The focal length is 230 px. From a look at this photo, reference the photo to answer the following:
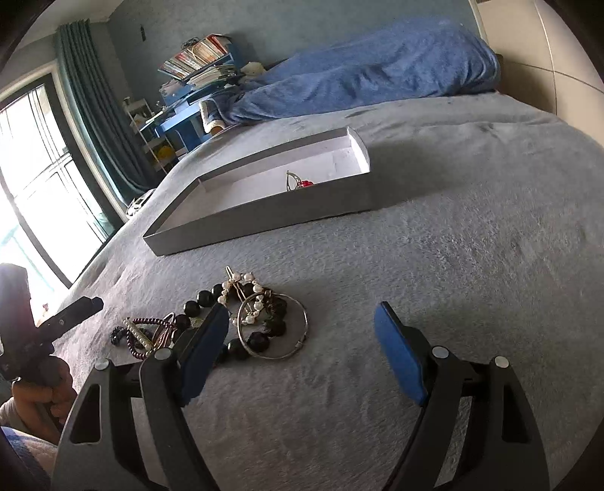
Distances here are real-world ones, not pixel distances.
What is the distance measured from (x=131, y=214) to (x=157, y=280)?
1.70 m

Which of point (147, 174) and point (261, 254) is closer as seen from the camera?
point (261, 254)

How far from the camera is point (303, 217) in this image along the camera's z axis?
222 mm

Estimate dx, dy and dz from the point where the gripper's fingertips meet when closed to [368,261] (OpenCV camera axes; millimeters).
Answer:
(49, -26, 35)

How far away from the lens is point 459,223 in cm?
15.7

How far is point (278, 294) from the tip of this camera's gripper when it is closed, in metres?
0.03

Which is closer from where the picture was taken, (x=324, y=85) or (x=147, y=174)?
(x=324, y=85)

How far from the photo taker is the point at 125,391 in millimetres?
54

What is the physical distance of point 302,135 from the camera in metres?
0.52

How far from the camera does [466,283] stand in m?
0.12

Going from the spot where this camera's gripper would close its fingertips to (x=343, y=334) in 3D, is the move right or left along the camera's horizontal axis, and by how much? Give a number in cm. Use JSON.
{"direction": "right", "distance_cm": 2.5}

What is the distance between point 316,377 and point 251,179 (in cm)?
33.7

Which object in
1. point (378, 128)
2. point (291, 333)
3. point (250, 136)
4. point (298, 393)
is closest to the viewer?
point (298, 393)

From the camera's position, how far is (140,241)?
0.37 m

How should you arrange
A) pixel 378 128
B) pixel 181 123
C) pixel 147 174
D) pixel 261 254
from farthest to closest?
pixel 147 174
pixel 181 123
pixel 378 128
pixel 261 254

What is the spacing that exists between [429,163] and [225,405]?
316mm

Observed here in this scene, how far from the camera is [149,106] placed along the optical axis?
5.405 ft

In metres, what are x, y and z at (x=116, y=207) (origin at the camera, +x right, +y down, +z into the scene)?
(-1.690, -0.375, 1.629)

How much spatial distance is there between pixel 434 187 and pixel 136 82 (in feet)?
8.90

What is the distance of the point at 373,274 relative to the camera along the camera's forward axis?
0.503ft

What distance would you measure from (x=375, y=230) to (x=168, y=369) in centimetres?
17.4

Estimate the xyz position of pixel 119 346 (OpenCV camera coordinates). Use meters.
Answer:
(-0.190, 0.104, 0.173)

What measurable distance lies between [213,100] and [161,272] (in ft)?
3.44

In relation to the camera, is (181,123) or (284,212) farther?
(181,123)

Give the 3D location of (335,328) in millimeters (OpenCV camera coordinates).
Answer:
(22, 48, 132)

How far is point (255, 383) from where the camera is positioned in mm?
118

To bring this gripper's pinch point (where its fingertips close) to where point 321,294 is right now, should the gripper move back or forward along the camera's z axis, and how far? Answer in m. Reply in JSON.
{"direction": "forward", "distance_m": 0.027}
